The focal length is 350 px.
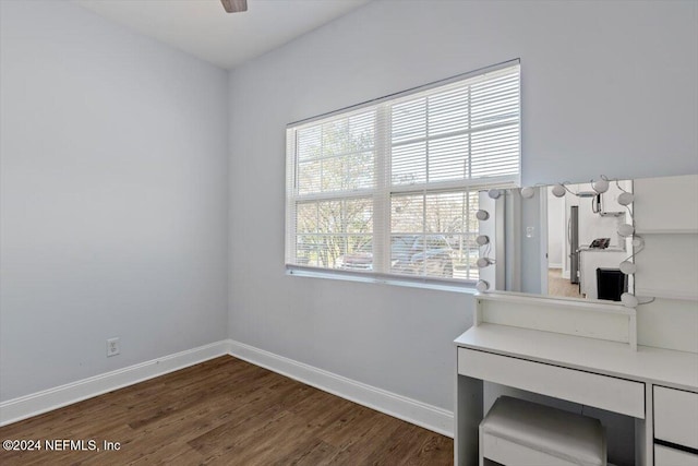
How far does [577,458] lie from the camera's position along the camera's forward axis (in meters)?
1.28

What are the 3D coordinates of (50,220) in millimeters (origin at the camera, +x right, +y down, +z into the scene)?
(-2104, -85, 2463)

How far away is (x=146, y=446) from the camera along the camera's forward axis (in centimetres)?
202

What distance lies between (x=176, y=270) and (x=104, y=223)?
71cm

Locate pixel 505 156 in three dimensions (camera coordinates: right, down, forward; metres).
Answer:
(0.89, -0.43, 1.98)

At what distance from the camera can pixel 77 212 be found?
2592 millimetres

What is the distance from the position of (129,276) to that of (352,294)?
1864mm

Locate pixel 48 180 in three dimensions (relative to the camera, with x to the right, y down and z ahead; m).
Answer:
(-2.11, -0.37, 2.45)

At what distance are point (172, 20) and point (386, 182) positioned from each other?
6.97 ft

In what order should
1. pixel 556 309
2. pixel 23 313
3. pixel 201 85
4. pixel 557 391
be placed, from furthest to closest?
pixel 201 85
pixel 23 313
pixel 556 309
pixel 557 391

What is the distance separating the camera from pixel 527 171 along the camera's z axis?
1897 millimetres

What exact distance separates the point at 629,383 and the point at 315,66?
278cm

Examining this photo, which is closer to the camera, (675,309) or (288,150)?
(675,309)

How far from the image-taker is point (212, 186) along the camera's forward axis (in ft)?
11.5

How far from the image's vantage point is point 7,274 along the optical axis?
229 centimetres

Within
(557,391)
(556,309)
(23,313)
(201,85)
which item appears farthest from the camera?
(201,85)

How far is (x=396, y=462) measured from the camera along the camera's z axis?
74.1 inches

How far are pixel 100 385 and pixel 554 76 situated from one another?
3.68m

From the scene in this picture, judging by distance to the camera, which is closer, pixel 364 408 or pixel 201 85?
pixel 364 408

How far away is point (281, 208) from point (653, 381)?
2636mm

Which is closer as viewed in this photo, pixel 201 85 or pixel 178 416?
pixel 178 416

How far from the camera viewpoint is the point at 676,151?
154 centimetres

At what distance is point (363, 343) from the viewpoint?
253 centimetres
